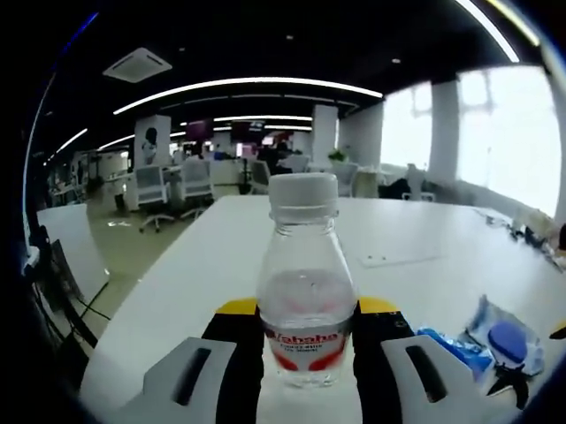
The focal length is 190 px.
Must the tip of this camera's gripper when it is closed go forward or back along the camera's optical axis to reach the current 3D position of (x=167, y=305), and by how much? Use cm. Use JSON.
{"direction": "forward", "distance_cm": 8.8}

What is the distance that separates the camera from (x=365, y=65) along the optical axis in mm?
2639

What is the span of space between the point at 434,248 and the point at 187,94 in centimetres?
571.7

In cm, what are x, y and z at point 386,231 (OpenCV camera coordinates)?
(25.8, 4.4, 53.3)

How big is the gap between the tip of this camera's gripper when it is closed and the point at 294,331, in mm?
46

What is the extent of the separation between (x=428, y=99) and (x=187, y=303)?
3905mm

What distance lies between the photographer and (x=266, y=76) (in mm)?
3333

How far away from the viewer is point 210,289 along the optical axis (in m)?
0.27

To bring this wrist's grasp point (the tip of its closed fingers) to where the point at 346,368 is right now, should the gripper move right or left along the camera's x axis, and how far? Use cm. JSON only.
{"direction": "right", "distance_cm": 5.2}

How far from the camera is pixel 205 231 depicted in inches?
18.66

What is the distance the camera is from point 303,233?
80 mm

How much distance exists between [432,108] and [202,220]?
3642 mm

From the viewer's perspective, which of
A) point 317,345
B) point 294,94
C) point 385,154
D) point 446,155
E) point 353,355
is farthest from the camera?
point 294,94

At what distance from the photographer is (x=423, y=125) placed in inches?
101.67

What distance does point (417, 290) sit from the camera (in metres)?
0.28

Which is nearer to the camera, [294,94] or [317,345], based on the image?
[317,345]

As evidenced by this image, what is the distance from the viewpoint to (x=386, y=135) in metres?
3.72

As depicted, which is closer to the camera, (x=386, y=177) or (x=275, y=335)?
(x=275, y=335)

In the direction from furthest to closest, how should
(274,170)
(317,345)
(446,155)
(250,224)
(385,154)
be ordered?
(385,154) → (446,155) → (274,170) → (250,224) → (317,345)

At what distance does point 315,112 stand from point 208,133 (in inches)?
138.75

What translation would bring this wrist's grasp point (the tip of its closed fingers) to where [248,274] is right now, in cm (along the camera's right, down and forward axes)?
(-9.5, 5.3, 19.7)

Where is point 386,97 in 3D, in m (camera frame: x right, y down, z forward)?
(2.064, -2.904, 3.522)

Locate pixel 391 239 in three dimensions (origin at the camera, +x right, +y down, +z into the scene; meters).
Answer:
(0.251, 0.063, 0.482)

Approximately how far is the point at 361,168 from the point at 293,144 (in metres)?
3.02

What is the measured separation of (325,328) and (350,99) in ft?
18.99

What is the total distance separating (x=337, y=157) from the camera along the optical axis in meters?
3.46

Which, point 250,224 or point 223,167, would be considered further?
point 223,167
